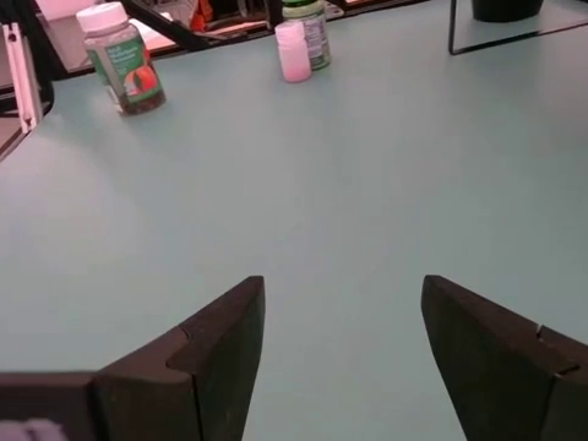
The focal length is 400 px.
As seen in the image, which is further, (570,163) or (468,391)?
(570,163)

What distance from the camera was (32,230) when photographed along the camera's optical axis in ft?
1.09

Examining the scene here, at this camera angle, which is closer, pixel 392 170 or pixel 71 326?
pixel 71 326

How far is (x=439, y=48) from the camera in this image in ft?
1.54

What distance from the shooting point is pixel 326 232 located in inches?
10.37

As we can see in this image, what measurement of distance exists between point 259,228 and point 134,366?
0.22 meters

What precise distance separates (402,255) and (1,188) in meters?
0.39

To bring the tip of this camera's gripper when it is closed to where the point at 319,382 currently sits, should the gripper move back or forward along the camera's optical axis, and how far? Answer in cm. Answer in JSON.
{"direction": "forward", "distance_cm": 7.7}

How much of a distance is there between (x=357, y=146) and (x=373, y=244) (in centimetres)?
12.1

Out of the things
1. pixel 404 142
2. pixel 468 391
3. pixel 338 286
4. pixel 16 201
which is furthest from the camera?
pixel 16 201

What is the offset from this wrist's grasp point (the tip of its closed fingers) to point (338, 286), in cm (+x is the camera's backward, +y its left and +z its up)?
(-11.8, -1.2, -1.8)

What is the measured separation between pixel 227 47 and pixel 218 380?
25.13 inches

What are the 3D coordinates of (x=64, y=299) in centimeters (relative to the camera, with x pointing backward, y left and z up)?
(-26.2, 15.0, -5.2)

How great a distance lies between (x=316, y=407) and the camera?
17.7 centimetres

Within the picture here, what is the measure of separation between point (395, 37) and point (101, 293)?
1.548ft

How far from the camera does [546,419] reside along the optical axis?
58mm

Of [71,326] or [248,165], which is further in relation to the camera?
[248,165]

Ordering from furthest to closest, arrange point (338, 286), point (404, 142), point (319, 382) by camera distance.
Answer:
1. point (404, 142)
2. point (338, 286)
3. point (319, 382)

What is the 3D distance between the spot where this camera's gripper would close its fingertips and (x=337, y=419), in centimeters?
9.2

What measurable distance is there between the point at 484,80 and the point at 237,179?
0.26 metres

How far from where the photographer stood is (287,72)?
0.47 meters

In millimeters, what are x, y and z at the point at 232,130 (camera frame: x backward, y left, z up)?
(-406, 63, 92)

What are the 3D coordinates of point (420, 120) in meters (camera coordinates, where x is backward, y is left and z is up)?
(-0.350, -0.113, 0.089)

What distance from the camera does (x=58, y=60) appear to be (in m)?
0.59

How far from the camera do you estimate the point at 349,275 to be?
232mm

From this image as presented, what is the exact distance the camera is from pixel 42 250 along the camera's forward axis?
0.31m

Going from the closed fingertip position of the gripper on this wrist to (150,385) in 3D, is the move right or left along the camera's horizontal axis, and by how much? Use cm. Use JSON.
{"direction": "left", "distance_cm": 3.0}
